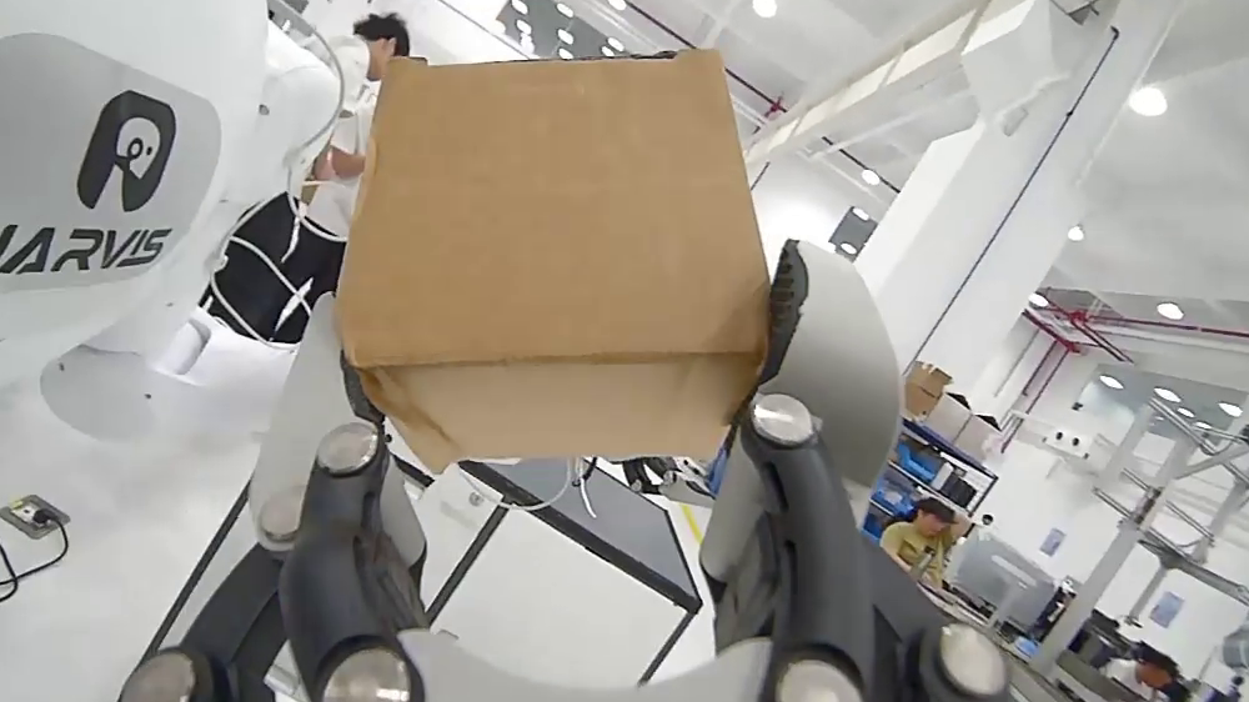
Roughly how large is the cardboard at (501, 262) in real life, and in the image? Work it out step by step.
Actual size ~ 7.3 cm
Edge pixels: (344, 267), (763, 254)
Size in pixels = sqrt((763 - 344)**2 + (267 - 254)**2) = 419 px
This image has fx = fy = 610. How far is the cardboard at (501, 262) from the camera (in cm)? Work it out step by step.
Depth = focal length * actual size / size in pixels = 610 * 7.3 / 419 = 10.6 cm
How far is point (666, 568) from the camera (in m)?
1.032
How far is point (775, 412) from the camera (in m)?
0.085
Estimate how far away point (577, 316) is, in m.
0.100
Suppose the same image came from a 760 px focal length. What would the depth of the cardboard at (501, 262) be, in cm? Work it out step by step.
Depth = focal length * actual size / size in pixels = 760 * 7.3 / 419 = 13.2 cm
